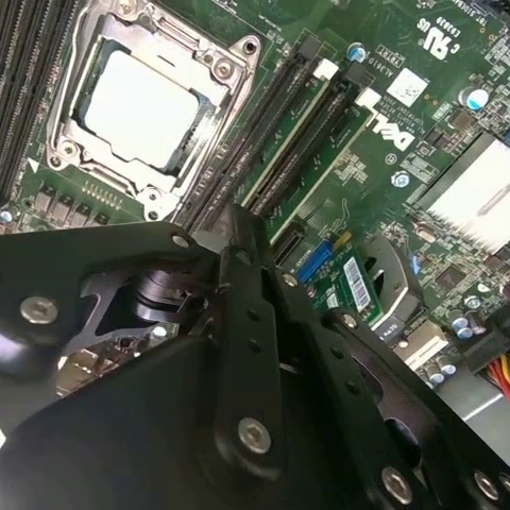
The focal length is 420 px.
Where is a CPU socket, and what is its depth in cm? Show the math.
Pixel: (151, 92)
Opposite edges: (59, 83), (223, 134)
Span in the image = sqrt((223 - 59)^2 + (134 - 83)^2) = 172 px
True span ≈ 7.8 cm
Depth = focal length * true span / span in the image = 420 * 7.8 / 172 = 19.0 cm
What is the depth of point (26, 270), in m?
0.081
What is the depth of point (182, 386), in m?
0.077
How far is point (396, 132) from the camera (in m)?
0.190
